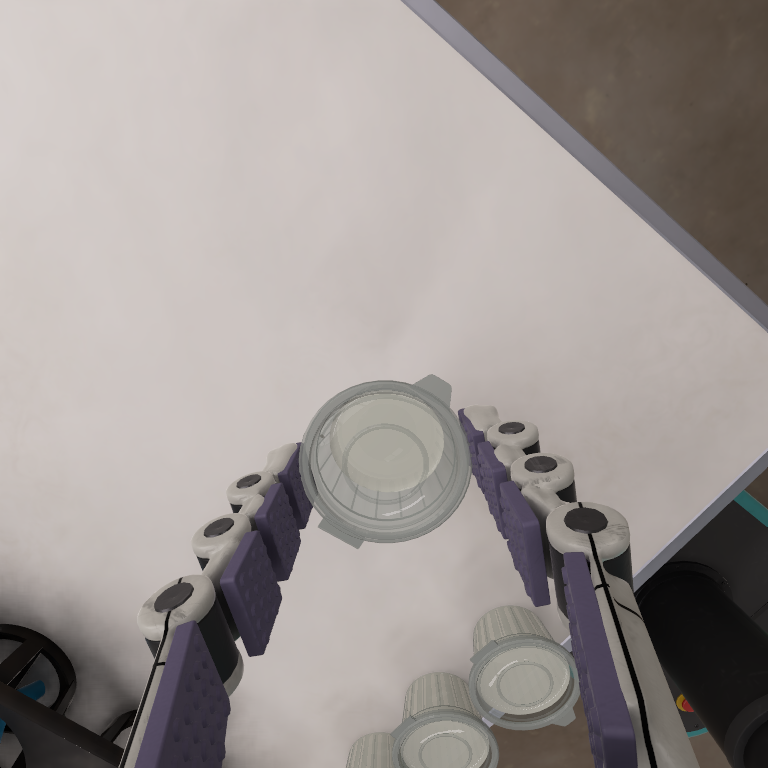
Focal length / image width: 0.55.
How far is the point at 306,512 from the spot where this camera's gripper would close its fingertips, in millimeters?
31

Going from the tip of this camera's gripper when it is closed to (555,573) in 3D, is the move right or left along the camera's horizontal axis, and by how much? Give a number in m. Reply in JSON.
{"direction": "right", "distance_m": 0.034}

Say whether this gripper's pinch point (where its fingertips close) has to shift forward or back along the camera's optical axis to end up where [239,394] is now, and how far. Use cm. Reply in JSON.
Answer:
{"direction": "forward", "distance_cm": 8.5}

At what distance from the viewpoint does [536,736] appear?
1179mm

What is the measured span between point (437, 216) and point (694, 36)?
0.96 m

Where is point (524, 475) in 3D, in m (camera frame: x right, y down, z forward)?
(0.034, 0.022, 0.106)

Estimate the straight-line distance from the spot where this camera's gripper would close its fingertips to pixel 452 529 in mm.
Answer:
121

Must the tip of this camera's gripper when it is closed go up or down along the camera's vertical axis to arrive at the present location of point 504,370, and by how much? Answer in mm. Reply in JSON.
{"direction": "up", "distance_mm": 38}

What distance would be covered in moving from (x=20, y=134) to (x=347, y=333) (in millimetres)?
176

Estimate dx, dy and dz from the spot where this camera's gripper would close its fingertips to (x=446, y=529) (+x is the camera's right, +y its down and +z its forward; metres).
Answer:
(0.035, 0.052, 0.102)

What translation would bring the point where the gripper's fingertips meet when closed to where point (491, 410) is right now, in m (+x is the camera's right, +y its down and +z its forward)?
(0.036, -0.022, 0.003)

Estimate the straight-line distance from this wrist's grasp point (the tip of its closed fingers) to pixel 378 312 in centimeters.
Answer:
9.9

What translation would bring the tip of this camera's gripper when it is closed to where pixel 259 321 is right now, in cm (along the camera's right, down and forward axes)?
(-6.4, -6.2, 7.5)

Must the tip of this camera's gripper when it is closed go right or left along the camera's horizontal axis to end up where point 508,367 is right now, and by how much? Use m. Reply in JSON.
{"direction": "right", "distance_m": 0.064}

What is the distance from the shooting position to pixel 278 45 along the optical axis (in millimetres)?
193

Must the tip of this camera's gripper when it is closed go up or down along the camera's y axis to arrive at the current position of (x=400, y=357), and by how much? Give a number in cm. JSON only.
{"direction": "up", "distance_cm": 4.4}

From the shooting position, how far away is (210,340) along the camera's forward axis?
225 mm

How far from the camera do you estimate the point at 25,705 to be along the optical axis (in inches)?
8.96

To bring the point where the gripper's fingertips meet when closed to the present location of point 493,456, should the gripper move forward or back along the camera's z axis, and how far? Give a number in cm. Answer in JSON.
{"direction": "back", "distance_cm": 2.7}

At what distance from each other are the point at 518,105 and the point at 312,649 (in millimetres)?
317
